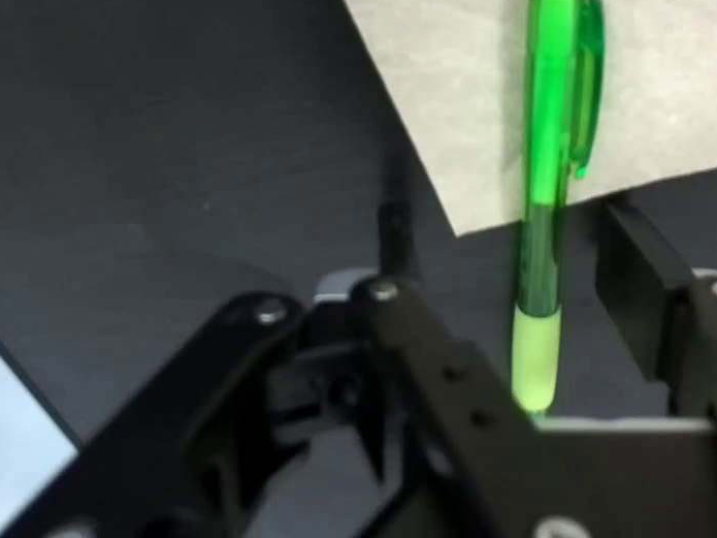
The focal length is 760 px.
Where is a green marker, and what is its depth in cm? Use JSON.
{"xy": [564, 25], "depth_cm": 12.9}
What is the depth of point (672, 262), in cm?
13.8
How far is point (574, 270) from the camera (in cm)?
16.9
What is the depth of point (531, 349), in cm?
17.2
